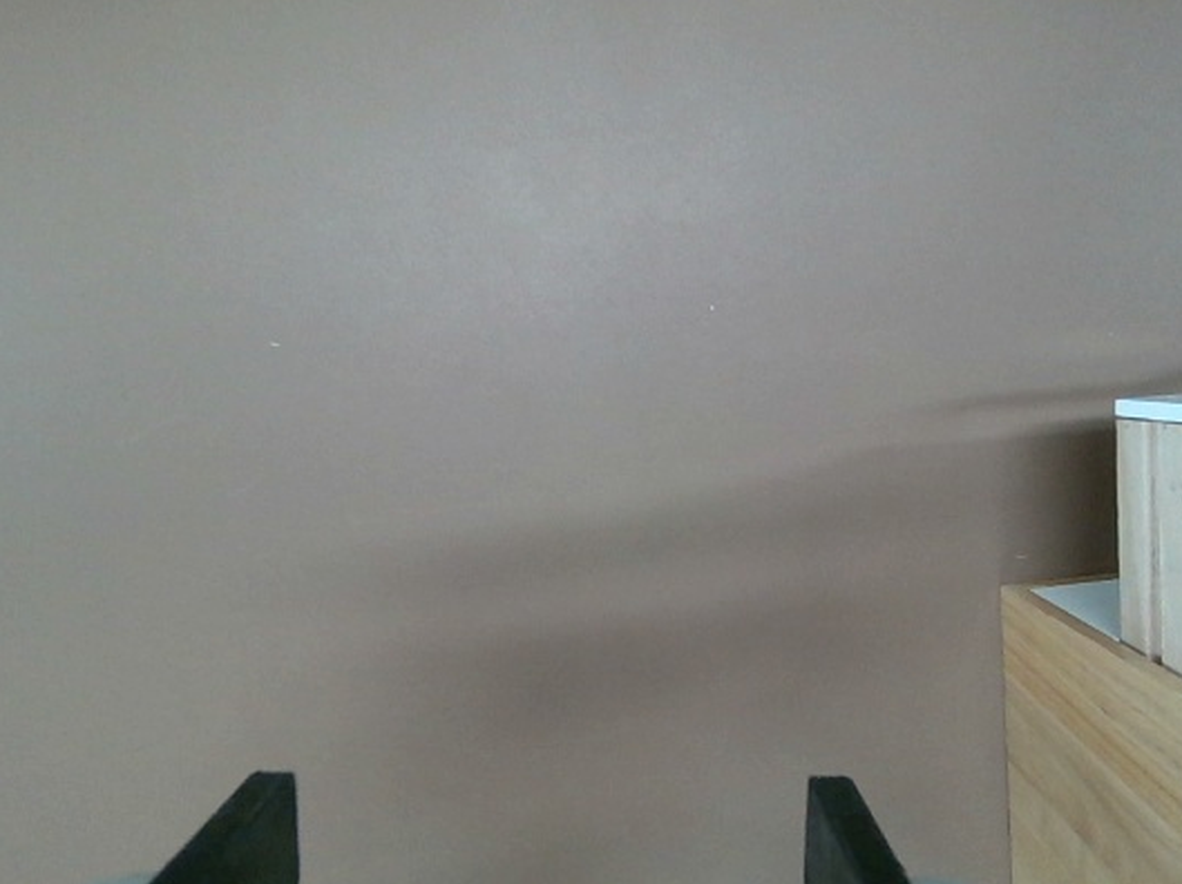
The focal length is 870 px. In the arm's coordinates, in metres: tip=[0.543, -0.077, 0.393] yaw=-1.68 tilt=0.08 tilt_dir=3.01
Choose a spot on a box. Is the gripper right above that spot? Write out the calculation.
Box: pixel (1163, 793)
Spot straight below the gripper: (595, 458)
Offset right in the image ≈ 0.277 m
Offset up in the image ≈ -0.144 m
Image right, in the arm's axes = (cos(yaw), sin(yaw)) = (cos(-1.68), sin(-1.68)) = (-0.109, -0.994)
Image up, in the arm's axes = (-sin(yaw), cos(yaw)) = (0.994, -0.109)
Move = offset right × image right + offset up × image up = 0.277 × (-0.109, -0.994) + (-0.144) × (0.994, -0.109) = (-0.173, -0.260) m
Goal = tip + move = (0.543, -0.077) + (-0.173, -0.260) = (0.370, -0.337) m
Distance to move = √((-0.173)² + (-0.260)²) = 0.312 m
Lined up (within 0.02 m)? 0.312 ≥ 0.02, so no
